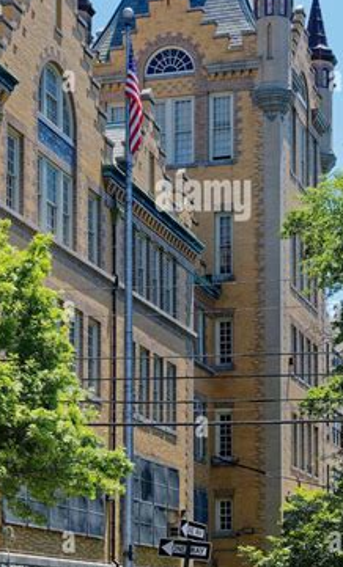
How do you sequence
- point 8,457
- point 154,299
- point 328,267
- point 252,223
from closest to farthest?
1. point 8,457
2. point 328,267
3. point 154,299
4. point 252,223

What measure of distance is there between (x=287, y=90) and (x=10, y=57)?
2937 cm

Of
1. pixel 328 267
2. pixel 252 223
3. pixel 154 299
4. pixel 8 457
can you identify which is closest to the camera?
pixel 8 457

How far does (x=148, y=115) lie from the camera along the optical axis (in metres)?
56.0

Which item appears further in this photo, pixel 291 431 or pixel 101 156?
pixel 291 431

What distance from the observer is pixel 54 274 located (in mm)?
43266

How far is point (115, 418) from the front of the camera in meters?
47.7

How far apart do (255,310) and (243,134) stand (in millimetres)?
7659

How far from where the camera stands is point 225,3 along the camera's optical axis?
2916 inches

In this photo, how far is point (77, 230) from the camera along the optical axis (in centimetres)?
4569

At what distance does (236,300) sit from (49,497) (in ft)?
137

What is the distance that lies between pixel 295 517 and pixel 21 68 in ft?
80.0

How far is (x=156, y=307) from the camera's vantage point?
177ft

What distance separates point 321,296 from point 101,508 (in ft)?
106

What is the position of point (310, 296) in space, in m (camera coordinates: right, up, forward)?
(6.45, -0.58, 74.87)

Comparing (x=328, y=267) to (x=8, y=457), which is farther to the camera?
(x=328, y=267)

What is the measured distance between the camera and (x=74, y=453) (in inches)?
1066

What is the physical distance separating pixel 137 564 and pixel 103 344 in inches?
336

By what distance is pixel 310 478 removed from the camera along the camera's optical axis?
2895 inches

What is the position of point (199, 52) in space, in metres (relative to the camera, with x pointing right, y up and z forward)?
(1.21, 10.17, 70.92)

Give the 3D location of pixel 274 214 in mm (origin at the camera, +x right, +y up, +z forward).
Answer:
(4357, 2927, 68311)

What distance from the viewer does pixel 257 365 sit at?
6900 centimetres

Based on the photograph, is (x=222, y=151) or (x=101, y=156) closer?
(x=101, y=156)
